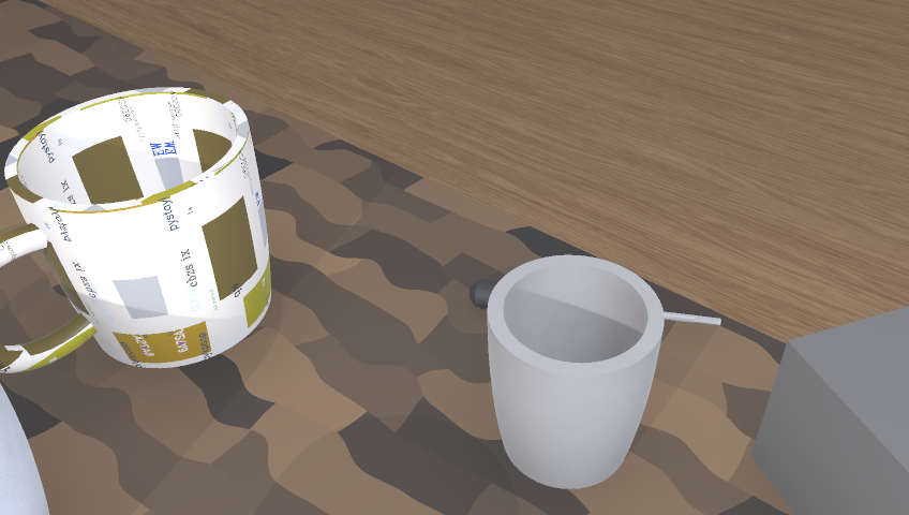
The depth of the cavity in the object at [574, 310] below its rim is 0.058 m.
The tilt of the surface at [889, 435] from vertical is 90°.
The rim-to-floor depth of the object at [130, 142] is 0.073 m.
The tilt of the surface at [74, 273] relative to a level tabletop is 87°.
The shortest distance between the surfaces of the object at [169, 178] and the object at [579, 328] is 0.104 m.
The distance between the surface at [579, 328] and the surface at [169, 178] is 0.192 m.
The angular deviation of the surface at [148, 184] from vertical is 4°.
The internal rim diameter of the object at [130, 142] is 0.078 m.
